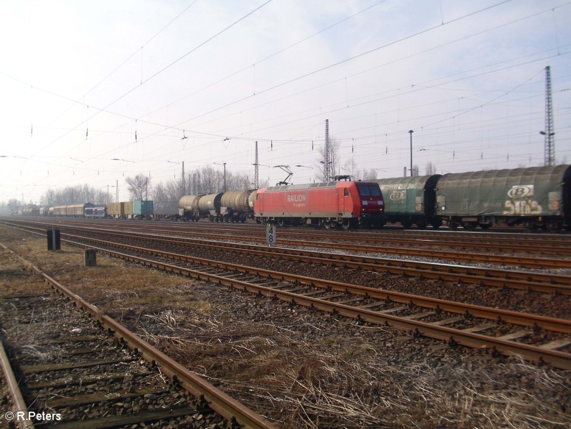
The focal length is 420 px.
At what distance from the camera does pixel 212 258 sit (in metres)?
15.8

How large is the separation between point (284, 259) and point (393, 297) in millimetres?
6489

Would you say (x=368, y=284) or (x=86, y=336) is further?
(x=368, y=284)

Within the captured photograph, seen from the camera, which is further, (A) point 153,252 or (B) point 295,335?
(A) point 153,252

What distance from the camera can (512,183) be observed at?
2290 cm

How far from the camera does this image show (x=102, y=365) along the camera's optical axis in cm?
547

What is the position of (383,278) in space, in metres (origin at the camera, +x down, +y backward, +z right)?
(1.64, -10.74, 2.50)

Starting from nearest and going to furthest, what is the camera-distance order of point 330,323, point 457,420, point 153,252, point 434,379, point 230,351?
point 457,420, point 434,379, point 230,351, point 330,323, point 153,252

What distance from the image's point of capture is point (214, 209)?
147 ft

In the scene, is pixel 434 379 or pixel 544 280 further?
pixel 544 280

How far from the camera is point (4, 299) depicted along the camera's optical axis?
382 inches

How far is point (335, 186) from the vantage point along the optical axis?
26404 mm

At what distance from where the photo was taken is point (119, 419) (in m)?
4.01

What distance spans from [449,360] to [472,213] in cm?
2093

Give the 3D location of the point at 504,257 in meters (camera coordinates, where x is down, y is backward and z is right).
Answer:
(1.29, -12.56, 6.50)

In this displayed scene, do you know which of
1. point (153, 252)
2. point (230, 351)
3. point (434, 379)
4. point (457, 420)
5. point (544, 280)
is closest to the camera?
point (457, 420)

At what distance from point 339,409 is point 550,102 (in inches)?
1422

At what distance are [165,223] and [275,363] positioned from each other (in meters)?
41.9

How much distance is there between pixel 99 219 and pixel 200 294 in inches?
2894

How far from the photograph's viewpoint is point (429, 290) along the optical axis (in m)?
9.50

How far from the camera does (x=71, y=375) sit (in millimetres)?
5152

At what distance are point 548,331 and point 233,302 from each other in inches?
228

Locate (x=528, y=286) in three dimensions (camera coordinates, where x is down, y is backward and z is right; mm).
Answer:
(1531, -8963, 5153)
